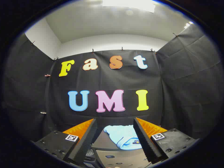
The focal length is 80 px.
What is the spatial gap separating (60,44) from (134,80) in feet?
9.764

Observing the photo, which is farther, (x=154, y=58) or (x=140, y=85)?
(x=154, y=58)

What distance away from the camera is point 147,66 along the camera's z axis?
102.9cm

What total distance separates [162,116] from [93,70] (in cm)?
121.4

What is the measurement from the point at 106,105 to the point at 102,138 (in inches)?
21.56

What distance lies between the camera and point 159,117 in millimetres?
770

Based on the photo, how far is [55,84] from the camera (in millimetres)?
1010

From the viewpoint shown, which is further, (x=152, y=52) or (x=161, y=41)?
(x=161, y=41)

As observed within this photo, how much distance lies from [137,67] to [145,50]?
50.2 cm

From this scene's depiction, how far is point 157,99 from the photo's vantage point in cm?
85.6

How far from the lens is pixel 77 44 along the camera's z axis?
199.2 centimetres

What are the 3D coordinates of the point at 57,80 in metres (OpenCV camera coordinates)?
(-0.904, -0.080, 1.033)

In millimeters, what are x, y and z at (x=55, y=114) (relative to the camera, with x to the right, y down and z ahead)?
(-853, 509, 825)

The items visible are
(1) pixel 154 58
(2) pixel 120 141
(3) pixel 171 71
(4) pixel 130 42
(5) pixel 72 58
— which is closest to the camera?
(2) pixel 120 141

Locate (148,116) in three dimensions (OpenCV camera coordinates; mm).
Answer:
(449, 469, 791)

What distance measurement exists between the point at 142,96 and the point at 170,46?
0.997 metres

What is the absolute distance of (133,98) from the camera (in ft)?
2.917

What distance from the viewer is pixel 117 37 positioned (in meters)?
2.059

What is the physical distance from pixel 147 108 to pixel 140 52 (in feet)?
3.358

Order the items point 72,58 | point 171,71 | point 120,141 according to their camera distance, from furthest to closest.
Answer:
point 72,58
point 171,71
point 120,141

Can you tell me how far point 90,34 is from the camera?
6.741 ft

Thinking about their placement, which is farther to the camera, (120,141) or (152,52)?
(152,52)

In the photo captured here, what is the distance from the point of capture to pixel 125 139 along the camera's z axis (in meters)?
0.297
